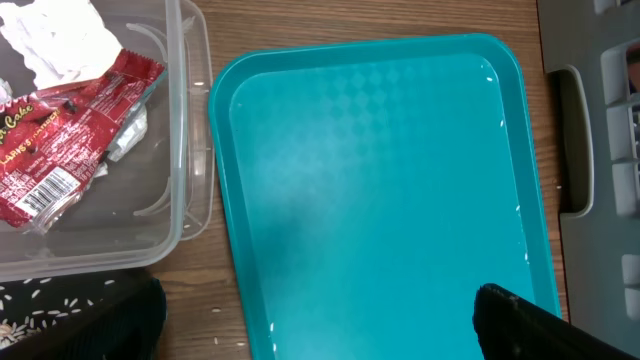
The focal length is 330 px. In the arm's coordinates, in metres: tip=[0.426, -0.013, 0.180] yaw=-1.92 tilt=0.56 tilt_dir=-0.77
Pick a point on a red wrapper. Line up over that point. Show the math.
Red wrapper: pixel (50, 140)
Going straight down, the gripper lands at: (266, 230)
Offset right in the image ≈ -0.138 m
Offset up in the image ≈ 0.061 m
Image right, in the arm's axes = (cos(yaw), sin(yaw)) = (cos(-1.92), sin(-1.92)) = (-0.342, -0.940)
Image up, in the arm's axes = (-sin(yaw), cos(yaw)) = (0.940, -0.342)
Move = offset right * image right + offset up * image up = -0.138 * (-0.342, -0.940) + 0.061 * (0.940, -0.342) = (0.105, 0.109) m
New position = tip + move = (0.426, -0.013) + (0.105, 0.109) = (0.531, 0.096) m
Distance to move = sqrt(0.105^2 + 0.109^2) = 0.151 m
Lined up to begin with (within 0.02 m)? 0.151 >= 0.02, so no
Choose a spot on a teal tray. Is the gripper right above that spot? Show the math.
Teal tray: pixel (380, 171)
Going straight down, the gripper lands at: (266, 230)
Offset right in the image ≈ 0.101 m
Offset up in the image ≈ 0.052 m
Image right, in the arm's axes = (cos(yaw), sin(yaw)) = (cos(-1.92), sin(-1.92)) = (-0.342, -0.940)
Image up, in the arm's axes = (-sin(yaw), cos(yaw)) = (0.940, -0.342)
Move = offset right * image right + offset up * image up = 0.101 * (-0.342, -0.940) + 0.052 * (0.940, -0.342) = (0.014, -0.113) m
New position = tip + move = (0.426, -0.013) + (0.014, -0.113) = (0.440, -0.126) m
Distance to move = sqrt(0.014^2 + (-0.113)^2) = 0.114 m
Lined up (within 0.02 m)? 0.114 >= 0.02, so no
